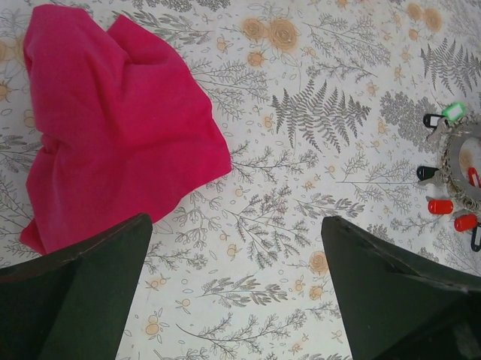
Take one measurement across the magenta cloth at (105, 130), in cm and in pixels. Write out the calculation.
True size ≈ 16.6 cm
Edge pixels: (37, 129), (220, 133)
Size in the image = √((220 - 37)² + (133 - 129)²) = 183 px
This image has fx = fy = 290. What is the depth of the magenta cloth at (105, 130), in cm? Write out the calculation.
Depth = focal length · true size / size in the image = 290 · 16.6 / 183 = 26.3 cm
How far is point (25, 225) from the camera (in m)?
0.27
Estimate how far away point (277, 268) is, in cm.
35.6
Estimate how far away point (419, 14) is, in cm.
47.0
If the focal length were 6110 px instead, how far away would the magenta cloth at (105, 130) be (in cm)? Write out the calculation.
Depth = focal length · true size / size in the image = 6110 · 16.6 / 183 = 554.2 cm
